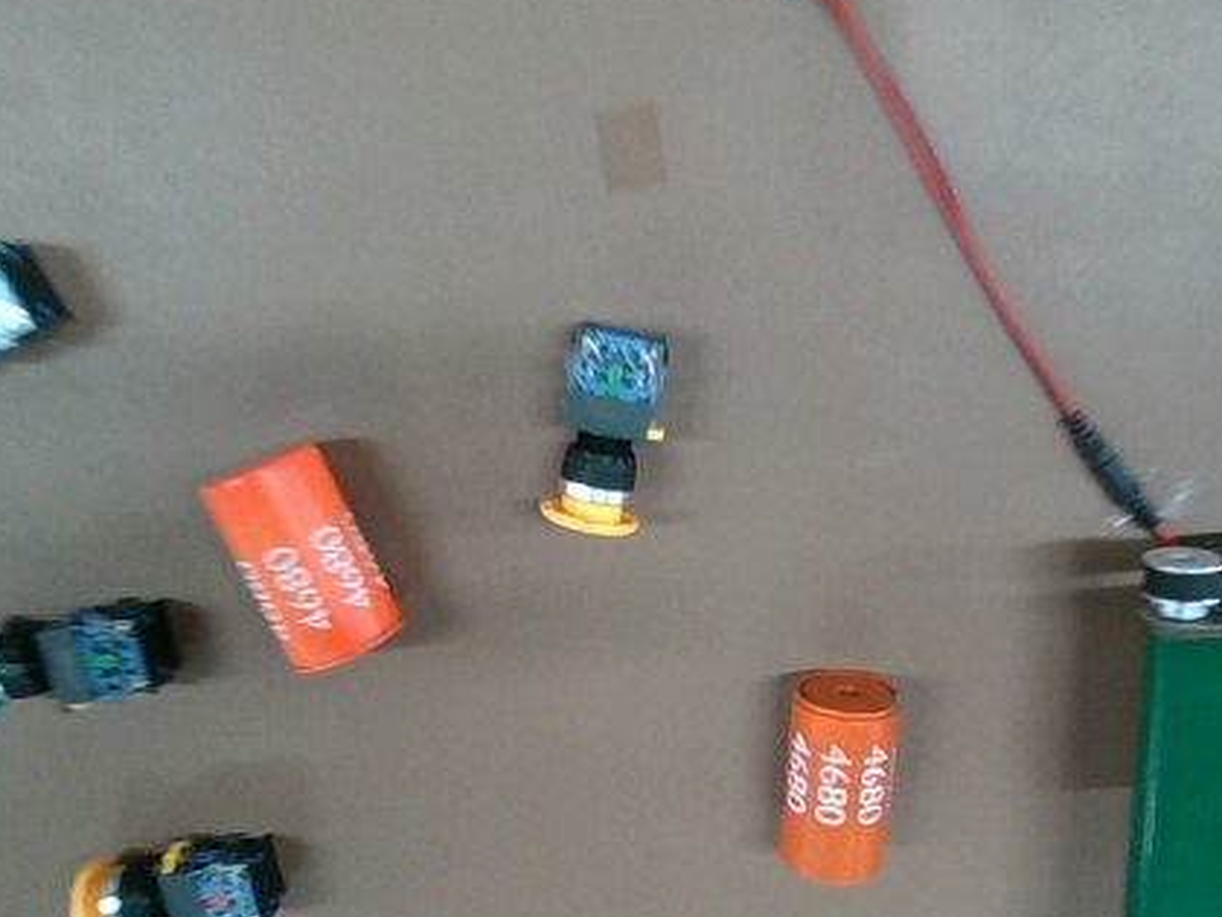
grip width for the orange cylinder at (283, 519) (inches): 1.8
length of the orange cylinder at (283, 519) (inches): 3.2
